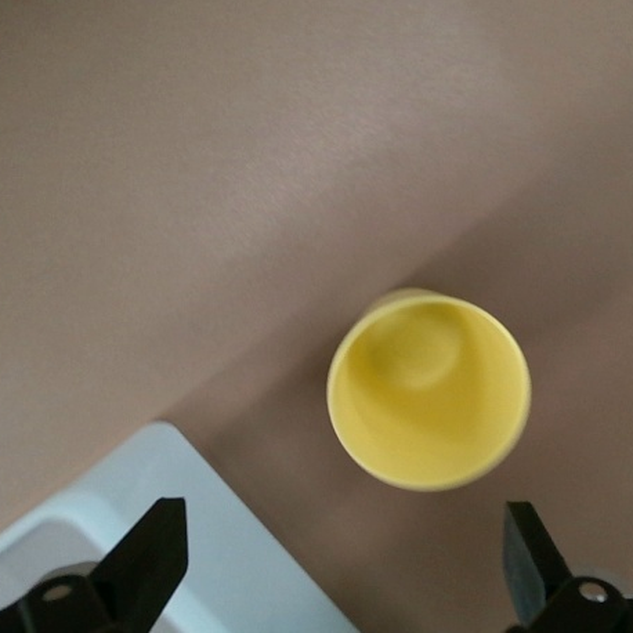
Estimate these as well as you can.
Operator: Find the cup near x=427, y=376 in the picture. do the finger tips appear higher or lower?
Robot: lower
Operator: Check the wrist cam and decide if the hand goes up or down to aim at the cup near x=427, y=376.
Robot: up
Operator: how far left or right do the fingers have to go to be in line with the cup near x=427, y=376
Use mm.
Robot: 35 millimeters to the right
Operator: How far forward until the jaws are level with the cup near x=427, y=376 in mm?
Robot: 130 millimeters
